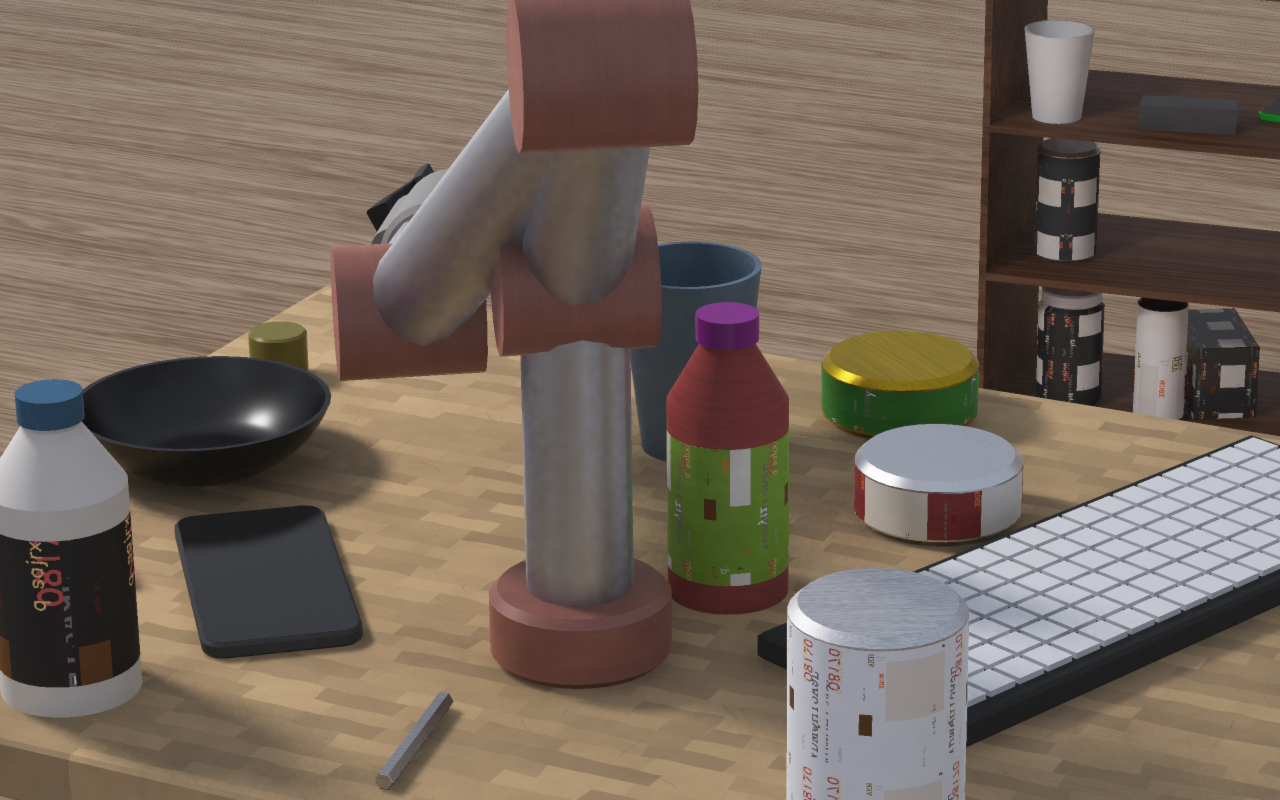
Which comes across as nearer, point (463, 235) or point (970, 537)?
point (463, 235)

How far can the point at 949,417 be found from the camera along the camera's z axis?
1882 millimetres

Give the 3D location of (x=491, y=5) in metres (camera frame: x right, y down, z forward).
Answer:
(-0.253, -0.672, 5.993)

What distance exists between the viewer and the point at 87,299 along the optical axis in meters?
4.63

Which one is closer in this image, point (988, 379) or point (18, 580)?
point (18, 580)

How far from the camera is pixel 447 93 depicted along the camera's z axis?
550.4 centimetres

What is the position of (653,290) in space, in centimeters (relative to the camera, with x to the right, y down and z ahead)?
(0.6, -4.8, 155.1)

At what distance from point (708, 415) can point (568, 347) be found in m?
0.11

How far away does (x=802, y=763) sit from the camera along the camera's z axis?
4.715 ft

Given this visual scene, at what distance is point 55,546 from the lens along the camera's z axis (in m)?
1.56

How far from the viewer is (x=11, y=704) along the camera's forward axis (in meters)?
1.60

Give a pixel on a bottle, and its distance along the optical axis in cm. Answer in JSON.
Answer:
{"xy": [64, 563], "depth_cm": 156.1}

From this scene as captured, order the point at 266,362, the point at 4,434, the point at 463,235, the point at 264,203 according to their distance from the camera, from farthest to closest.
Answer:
the point at 264,203 → the point at 4,434 → the point at 266,362 → the point at 463,235

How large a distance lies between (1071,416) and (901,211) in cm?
303.4

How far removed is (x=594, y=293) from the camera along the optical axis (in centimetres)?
154.1

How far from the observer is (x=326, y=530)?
1.76 m

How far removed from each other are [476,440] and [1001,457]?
0.973 ft

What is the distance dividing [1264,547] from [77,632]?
57.3cm
